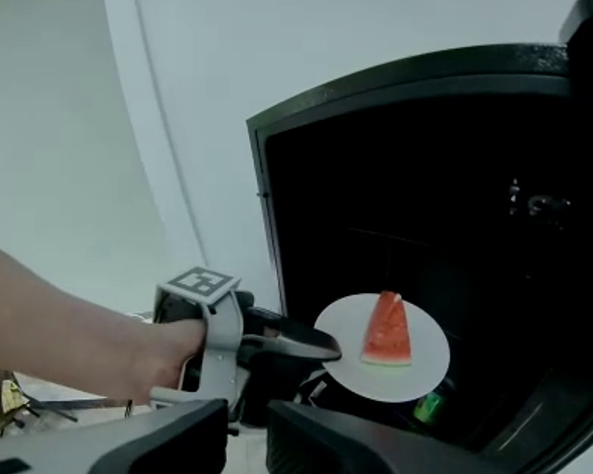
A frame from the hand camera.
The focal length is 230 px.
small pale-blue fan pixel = small pale-blue fan not visible
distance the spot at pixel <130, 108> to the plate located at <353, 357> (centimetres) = 85.6
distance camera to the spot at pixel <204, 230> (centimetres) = 73.4
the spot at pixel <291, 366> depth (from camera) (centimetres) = 19.4
